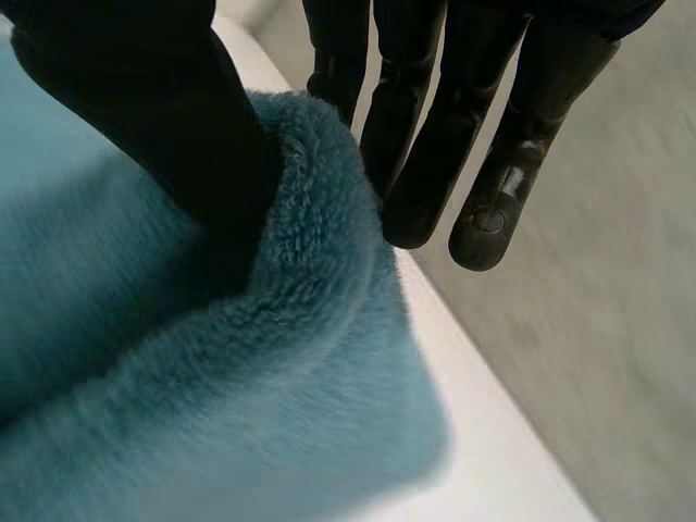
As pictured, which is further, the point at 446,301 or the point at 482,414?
the point at 446,301

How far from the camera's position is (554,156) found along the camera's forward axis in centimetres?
59.2

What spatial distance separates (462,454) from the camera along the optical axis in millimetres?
451

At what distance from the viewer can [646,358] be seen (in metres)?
0.536

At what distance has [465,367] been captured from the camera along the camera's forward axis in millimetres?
580

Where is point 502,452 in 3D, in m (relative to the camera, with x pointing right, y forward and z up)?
(0.189, 0.507, -0.233)

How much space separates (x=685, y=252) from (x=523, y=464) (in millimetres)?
326

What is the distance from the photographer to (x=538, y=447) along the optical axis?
573 millimetres

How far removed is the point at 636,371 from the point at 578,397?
79 mm

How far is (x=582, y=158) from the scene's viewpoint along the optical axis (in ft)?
1.885

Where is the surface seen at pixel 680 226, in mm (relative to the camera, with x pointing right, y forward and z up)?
(412, 521, 38)

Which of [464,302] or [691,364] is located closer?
[691,364]

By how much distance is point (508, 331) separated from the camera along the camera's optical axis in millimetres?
620

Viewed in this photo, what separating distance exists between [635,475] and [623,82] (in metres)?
0.507

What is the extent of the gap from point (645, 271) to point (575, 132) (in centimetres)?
20.4

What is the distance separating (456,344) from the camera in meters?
0.603

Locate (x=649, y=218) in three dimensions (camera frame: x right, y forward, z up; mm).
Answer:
(386, 536, 50)

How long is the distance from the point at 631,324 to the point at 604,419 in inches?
5.11

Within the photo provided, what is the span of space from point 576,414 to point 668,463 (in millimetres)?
108

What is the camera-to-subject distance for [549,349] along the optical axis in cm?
59.2
